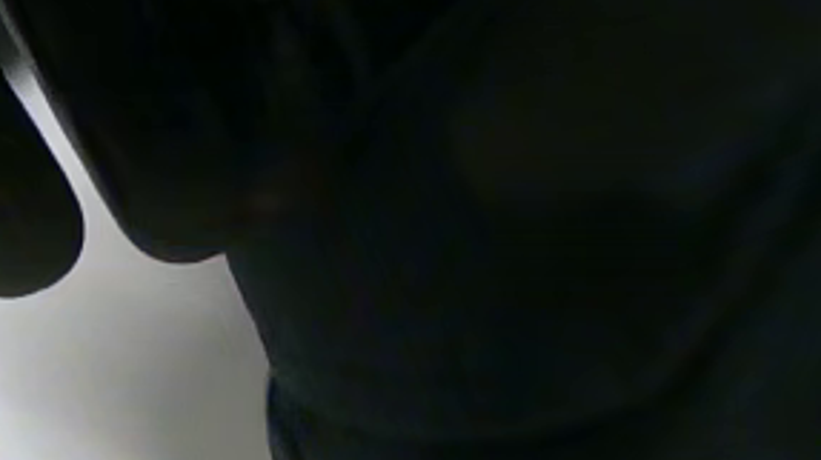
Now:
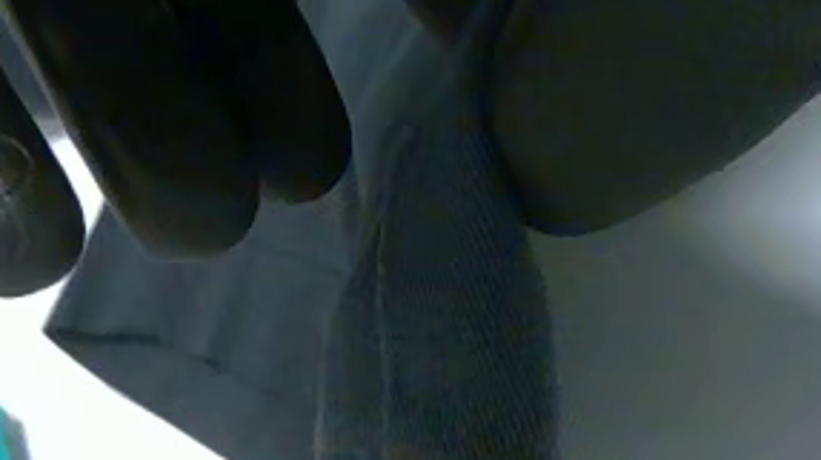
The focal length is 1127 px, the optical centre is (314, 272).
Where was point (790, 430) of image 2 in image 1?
out of view
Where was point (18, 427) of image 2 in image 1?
out of view
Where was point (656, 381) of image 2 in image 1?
out of view
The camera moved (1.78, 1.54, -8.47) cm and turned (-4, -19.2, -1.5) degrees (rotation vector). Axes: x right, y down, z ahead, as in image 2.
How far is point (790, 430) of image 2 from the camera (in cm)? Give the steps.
In image 1: out of view, so can't triangulate
Depth ≈ 18.7 cm
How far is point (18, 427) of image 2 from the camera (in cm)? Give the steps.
In image 1: out of view, so can't triangulate
Depth ≈ 36.6 cm
